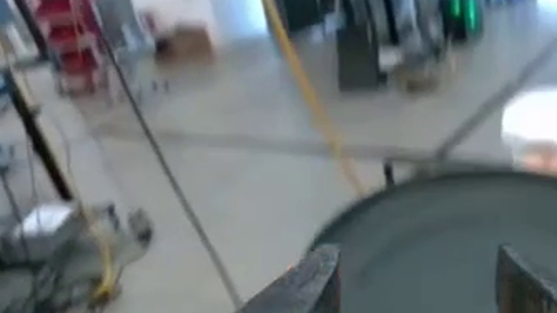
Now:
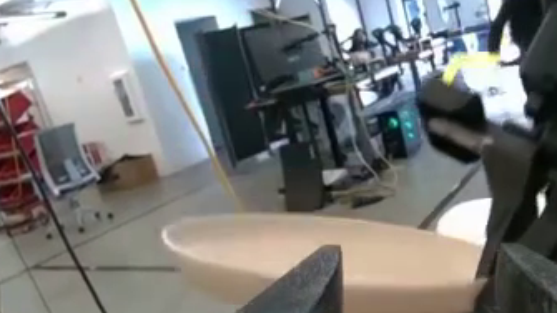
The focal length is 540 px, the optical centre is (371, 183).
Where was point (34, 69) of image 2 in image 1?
out of view
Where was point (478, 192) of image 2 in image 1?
[539, 83]
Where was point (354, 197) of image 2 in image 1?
[410, 80]
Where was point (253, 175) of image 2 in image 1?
[307, 54]
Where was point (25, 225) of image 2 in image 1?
[87, 88]
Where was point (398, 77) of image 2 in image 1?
out of view
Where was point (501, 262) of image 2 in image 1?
on the gripper
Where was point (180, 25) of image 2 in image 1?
out of view
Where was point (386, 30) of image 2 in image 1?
out of view
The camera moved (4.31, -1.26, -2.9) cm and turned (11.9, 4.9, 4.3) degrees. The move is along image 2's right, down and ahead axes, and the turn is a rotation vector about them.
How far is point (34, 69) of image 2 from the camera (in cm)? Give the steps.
Same point in image 1: out of view, so can't triangulate
Depth by eye ≈ 573.5 cm
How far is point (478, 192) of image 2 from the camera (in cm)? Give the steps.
Same point in image 1: (539, 83)
Lens distortion: small
With the camera's turn undone = (539, 83) rotated by (-11.9, -4.9, -4.3) degrees = (483, 187)
Disparity in x = 483 - 478 = 5 px, too small to triangulate
Depth by eye ≈ 376.3 cm
